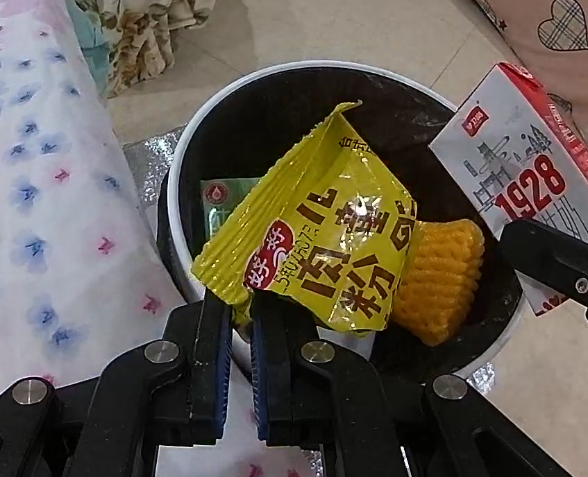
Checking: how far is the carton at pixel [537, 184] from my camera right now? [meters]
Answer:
Roughly 0.135 m
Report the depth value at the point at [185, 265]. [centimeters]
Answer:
Roughly 17.1 cm
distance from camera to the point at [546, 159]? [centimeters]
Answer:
Roughly 12.9 cm
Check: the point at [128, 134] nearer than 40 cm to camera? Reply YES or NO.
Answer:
NO
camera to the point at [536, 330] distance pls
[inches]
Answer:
Roughly 30.9 in
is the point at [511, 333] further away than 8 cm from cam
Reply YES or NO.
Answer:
YES
